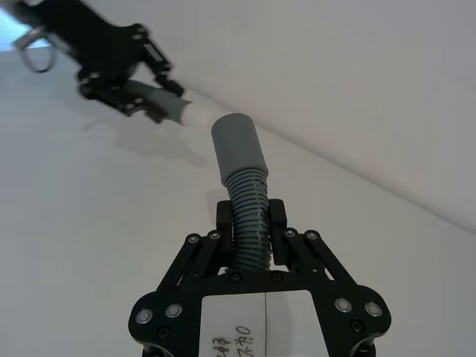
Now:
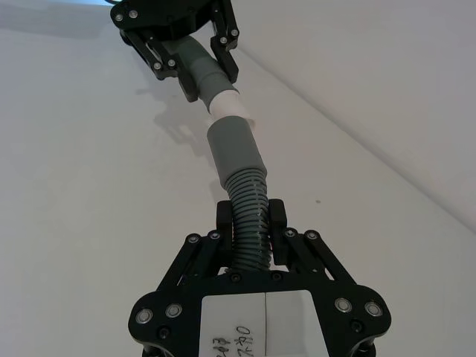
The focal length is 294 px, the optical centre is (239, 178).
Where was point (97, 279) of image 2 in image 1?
out of view
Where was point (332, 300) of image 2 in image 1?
on the gripper
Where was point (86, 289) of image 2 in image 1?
out of view
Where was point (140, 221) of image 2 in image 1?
[27, 303]
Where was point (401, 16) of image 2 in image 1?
[247, 11]
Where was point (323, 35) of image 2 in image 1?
[185, 41]
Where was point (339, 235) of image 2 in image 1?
hidden
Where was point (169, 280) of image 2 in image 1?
on the gripper
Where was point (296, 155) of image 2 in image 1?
[191, 168]
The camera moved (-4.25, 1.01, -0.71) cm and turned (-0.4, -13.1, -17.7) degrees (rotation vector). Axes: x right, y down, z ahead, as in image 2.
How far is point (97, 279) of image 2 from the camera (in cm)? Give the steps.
Match in image 1: out of view, so can't triangulate
Estimated depth ≈ 23.4 cm
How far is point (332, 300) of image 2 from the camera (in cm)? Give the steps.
Match in image 1: it moves with the camera, so can't triangulate
Estimated depth ≈ 10.6 cm
